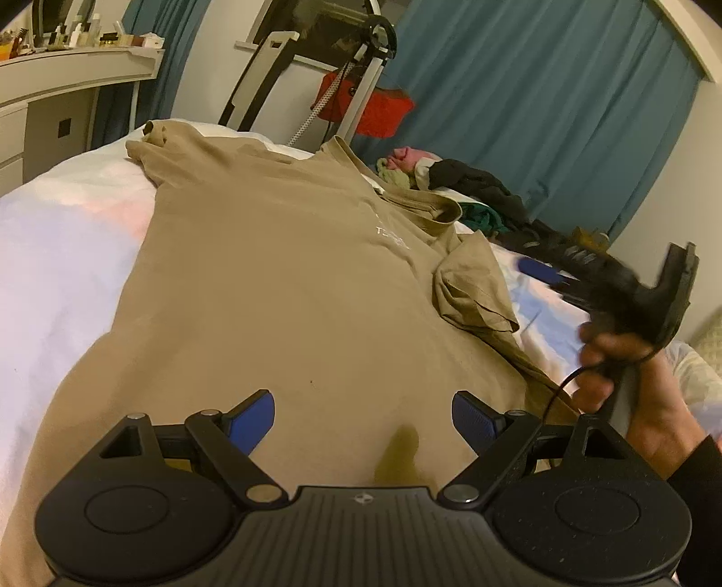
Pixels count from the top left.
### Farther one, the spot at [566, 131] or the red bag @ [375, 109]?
The spot at [566, 131].

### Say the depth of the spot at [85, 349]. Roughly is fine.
15 cm.

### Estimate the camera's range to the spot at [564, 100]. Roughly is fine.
121 cm.

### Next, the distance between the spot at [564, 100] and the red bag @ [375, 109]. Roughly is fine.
102 cm.

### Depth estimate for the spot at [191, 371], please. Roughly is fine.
17 cm.

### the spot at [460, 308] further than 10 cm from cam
Yep.

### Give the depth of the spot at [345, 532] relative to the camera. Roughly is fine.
5 cm.

